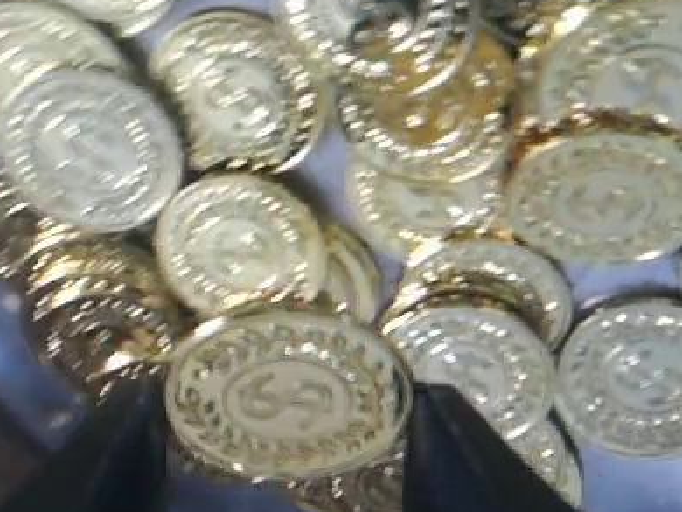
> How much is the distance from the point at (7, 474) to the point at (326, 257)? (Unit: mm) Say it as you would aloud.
Eighty-nine millimetres
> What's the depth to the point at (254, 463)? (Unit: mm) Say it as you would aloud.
One hundred twenty-two millimetres
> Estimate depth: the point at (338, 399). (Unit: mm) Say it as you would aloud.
One hundred seventeen millimetres
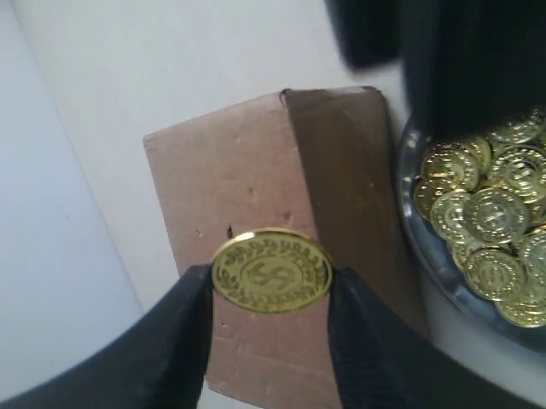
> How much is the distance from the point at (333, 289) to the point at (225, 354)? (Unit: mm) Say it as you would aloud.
Two hundred two millimetres
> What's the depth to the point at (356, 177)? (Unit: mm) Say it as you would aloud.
Two hundred forty-nine millimetres
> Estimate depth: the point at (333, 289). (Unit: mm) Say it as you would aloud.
One hundred twelve millimetres
